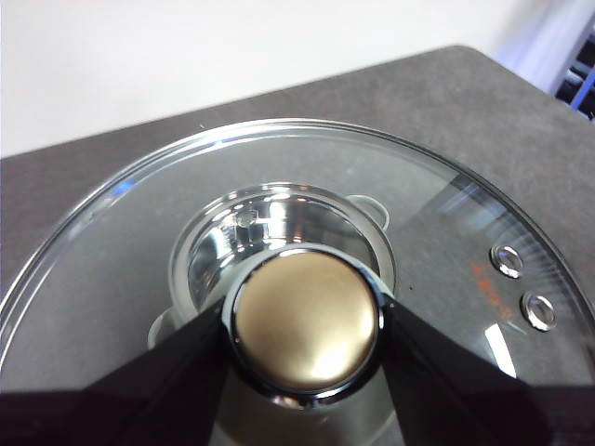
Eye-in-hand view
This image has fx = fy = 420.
* **the round metal-topped knob at pixel (307, 310) real width:** 34mm.
